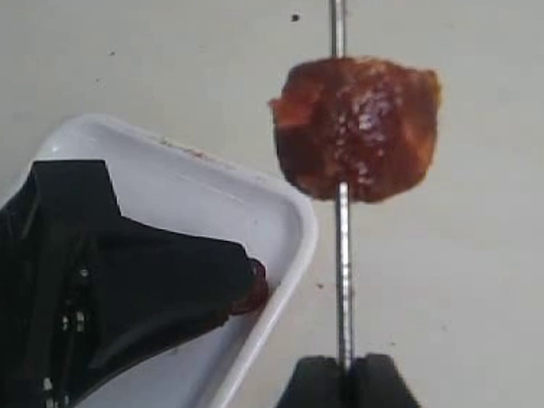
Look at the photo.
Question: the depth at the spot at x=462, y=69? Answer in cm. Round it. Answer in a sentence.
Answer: From the lens, the spot at x=462, y=69 is about 32 centimeters away.

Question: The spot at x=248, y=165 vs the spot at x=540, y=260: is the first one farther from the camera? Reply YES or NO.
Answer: YES

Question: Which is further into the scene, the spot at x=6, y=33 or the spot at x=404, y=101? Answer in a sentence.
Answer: Comparing how far the spot at x=6, y=33 and the spot at x=404, y=101 are from the camera, the farther is the spot at x=6, y=33.

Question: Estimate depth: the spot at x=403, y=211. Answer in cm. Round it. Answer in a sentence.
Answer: In this image, the depth of the spot at x=403, y=211 is roughly 30 centimeters.

